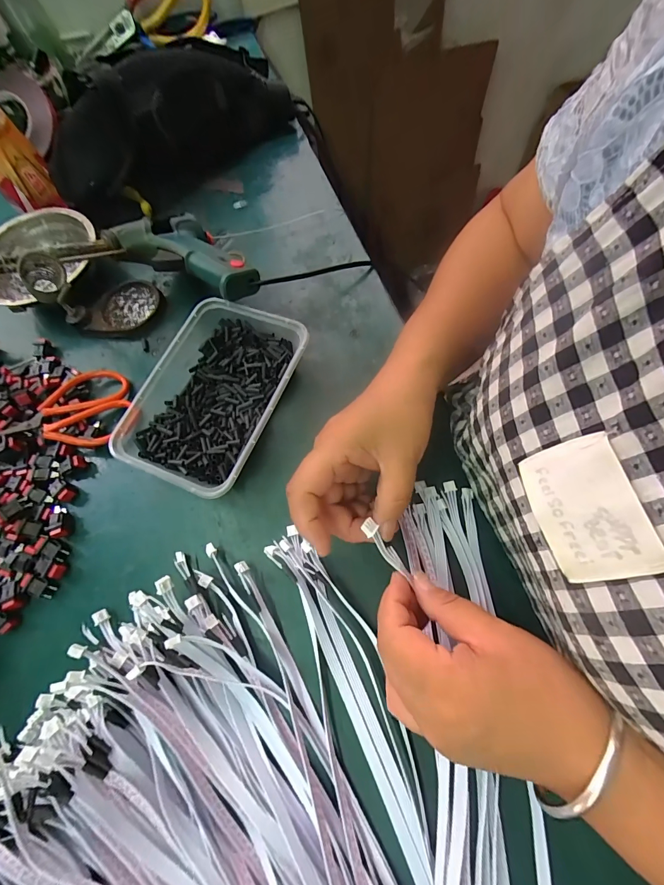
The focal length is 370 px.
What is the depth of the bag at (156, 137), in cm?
40.4
